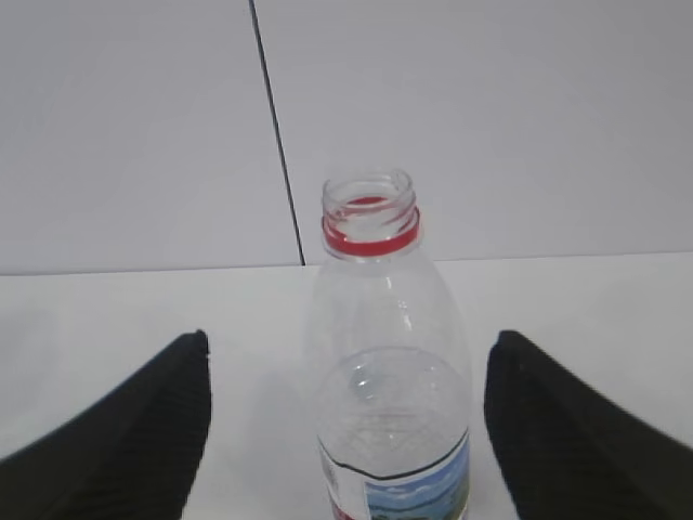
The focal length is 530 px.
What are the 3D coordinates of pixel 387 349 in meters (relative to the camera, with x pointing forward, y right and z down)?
(0.177, 0.013, 0.036)

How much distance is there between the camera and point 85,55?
421 mm

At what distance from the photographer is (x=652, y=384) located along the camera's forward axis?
0.361 m

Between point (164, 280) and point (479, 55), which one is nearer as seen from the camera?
point (479, 55)

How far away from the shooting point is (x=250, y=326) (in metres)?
0.458

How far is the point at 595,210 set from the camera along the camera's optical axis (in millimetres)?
459

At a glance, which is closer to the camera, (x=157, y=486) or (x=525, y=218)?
(x=157, y=486)

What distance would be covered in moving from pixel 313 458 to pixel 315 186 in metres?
0.227

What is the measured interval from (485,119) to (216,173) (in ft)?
0.770

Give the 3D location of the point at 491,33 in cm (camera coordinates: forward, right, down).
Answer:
(38.3, 10.2, -14.9)

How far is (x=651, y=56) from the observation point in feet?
1.256

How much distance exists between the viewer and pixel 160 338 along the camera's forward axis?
1.500 feet

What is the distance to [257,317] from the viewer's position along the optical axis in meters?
0.467

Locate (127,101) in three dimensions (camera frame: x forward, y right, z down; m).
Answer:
(0.441, -0.183, -0.114)

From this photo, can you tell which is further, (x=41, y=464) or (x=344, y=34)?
(x=344, y=34)

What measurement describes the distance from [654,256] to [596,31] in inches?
8.38

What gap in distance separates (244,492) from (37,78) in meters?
0.360

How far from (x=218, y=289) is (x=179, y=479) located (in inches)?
16.62

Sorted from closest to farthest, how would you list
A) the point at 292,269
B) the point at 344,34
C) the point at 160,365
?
the point at 160,365
the point at 344,34
the point at 292,269

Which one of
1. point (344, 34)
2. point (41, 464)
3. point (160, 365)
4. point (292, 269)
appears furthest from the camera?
point (292, 269)

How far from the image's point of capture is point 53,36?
1.360ft

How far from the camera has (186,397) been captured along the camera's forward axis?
0.101 m

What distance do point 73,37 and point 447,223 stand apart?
340 mm
